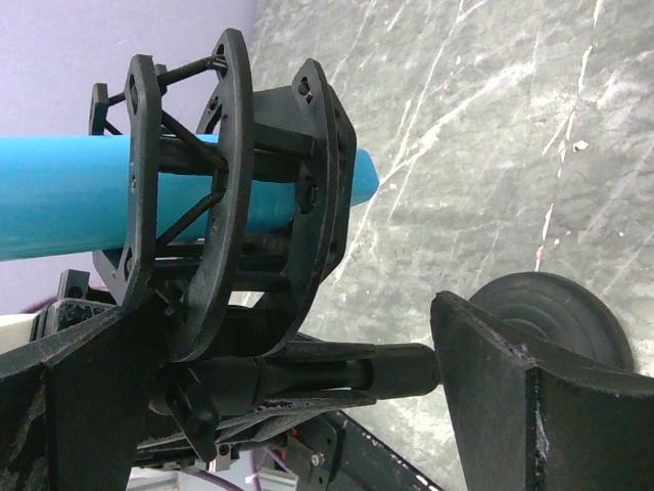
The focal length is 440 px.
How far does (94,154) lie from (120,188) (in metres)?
0.011

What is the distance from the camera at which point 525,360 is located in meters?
0.086

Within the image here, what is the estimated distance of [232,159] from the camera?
101mm

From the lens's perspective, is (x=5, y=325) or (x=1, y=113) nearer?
(x=5, y=325)

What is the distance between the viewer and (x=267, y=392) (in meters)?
0.152

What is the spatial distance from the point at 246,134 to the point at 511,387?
77 millimetres

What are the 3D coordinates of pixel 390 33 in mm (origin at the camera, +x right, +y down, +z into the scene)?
(61, -203, 422)

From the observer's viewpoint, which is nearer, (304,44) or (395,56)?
(395,56)

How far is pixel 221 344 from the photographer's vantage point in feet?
0.424

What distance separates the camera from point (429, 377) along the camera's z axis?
0.640 feet

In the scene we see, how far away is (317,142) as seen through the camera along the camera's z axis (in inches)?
4.64

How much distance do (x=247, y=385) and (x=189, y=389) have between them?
22mm

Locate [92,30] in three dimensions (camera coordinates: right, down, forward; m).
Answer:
(-0.304, -0.278, 0.562)

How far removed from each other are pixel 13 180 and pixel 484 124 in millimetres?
307

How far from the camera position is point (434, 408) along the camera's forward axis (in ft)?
1.120

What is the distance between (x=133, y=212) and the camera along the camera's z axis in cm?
10.0

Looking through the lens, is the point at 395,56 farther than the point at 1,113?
No

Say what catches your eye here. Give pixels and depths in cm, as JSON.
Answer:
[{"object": "blue microphone", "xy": [0, 201], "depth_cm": 10.1}]
